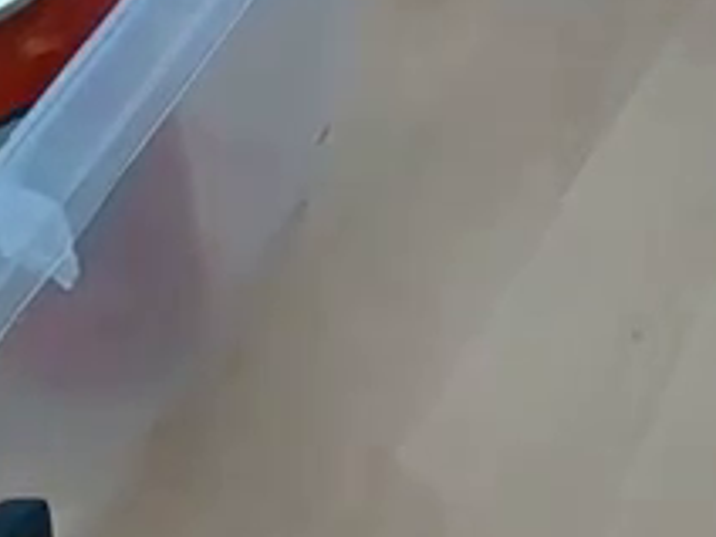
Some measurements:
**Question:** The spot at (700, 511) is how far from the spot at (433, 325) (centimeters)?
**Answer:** 8.0 centimeters

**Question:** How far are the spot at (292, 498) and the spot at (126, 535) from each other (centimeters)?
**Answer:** 4.1 centimeters

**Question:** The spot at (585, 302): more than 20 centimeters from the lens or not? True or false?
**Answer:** true

